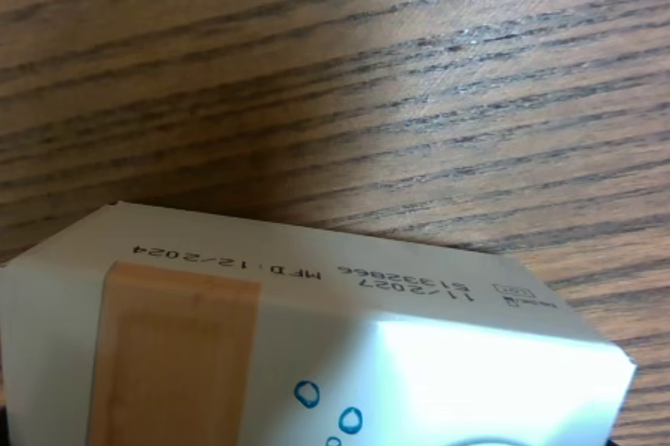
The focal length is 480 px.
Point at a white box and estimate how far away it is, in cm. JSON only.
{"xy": [406, 360], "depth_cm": 5.9}
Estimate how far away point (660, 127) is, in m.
0.08
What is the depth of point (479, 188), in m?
0.09
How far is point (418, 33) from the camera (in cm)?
8.1
